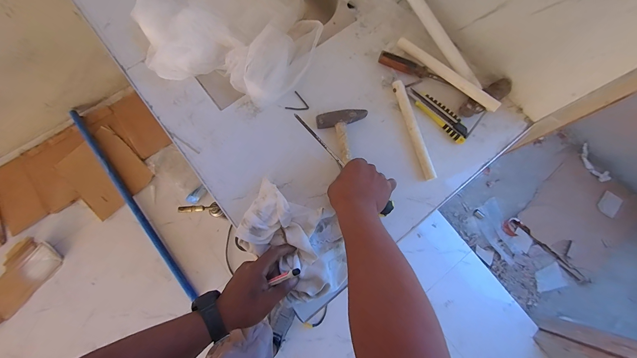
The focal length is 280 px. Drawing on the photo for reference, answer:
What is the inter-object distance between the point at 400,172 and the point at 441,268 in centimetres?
95.2

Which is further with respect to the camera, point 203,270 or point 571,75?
point 203,270

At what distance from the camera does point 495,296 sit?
49.79 inches

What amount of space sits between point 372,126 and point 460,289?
3.562ft

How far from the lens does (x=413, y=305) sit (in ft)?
0.882

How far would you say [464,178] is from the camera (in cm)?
54.0

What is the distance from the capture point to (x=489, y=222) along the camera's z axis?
142.8cm

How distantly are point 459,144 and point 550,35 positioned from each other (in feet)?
0.714

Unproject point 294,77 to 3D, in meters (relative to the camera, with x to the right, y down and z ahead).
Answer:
(-0.049, -0.205, 0.564)

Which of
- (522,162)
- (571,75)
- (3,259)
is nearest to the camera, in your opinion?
(571,75)

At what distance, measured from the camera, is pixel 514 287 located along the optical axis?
4.427 ft

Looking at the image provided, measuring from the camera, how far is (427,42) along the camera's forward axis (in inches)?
23.07

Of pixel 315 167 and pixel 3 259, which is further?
pixel 3 259

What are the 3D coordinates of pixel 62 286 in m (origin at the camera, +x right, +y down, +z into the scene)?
(-1.093, 0.460, 1.195)

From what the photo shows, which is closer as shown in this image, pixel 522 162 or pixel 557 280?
pixel 557 280

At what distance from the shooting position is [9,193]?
1.310m

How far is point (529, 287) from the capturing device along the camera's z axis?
1.354m

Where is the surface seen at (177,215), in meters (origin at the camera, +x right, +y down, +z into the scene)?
(-0.654, 0.171, 1.297)

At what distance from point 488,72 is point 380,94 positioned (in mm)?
234

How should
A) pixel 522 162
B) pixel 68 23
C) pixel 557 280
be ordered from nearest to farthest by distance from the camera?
1. pixel 68 23
2. pixel 557 280
3. pixel 522 162

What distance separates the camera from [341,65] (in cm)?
58.3

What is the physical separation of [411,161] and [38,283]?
5.180 feet

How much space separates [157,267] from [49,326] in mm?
455
